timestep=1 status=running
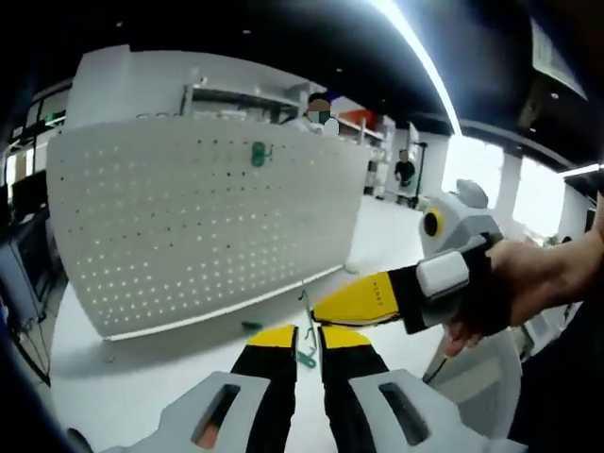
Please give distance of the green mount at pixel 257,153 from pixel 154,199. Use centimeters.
18.3cm.
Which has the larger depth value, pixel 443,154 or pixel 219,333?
Pixel 443,154.
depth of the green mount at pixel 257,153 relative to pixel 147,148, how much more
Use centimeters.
12.0cm.
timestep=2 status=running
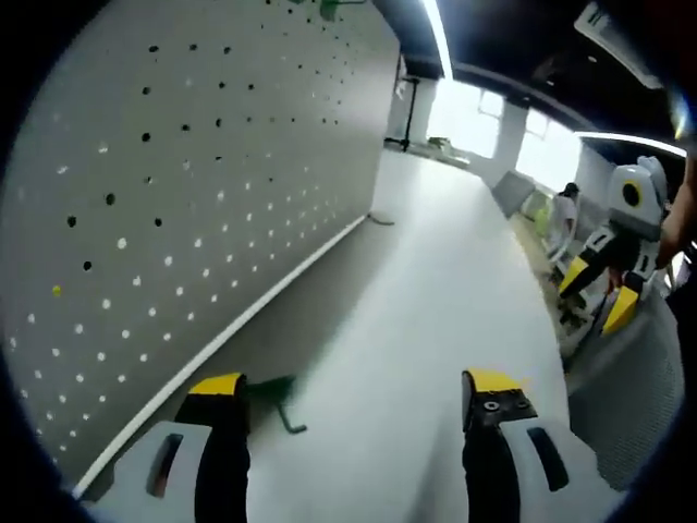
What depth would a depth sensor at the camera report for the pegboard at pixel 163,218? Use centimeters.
9.9cm.
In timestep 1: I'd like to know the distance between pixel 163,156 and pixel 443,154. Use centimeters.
559.3cm.
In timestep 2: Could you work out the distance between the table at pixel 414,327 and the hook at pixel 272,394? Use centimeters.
15.5cm.
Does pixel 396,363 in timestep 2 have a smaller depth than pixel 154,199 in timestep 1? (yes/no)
Yes.
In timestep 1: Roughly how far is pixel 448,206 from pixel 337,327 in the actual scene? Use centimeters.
13.5cm.
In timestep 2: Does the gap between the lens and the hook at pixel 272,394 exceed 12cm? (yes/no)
Yes.
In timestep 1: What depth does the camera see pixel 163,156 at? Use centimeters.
21.6cm.
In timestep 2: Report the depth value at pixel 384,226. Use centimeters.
42.9cm.
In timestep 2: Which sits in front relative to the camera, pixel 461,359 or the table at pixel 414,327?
Pixel 461,359.
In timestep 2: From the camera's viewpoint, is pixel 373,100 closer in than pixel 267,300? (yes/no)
No.
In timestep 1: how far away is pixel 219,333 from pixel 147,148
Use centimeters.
34.1cm.
